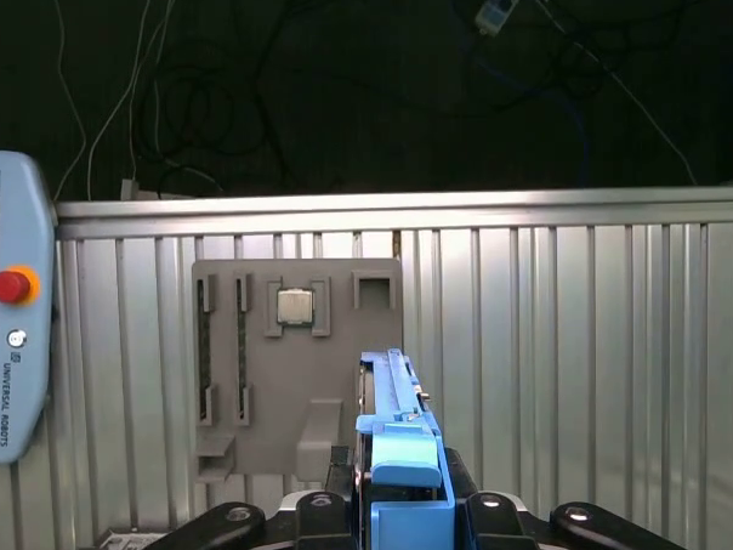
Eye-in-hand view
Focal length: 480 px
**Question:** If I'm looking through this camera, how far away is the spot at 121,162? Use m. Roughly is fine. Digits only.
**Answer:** 1.32

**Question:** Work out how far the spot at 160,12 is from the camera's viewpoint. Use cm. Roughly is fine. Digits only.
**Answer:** 130

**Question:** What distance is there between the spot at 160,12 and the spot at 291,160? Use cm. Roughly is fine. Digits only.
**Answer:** 54

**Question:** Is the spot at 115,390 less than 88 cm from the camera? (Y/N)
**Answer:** Y.

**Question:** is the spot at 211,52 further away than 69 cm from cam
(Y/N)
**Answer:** Y.

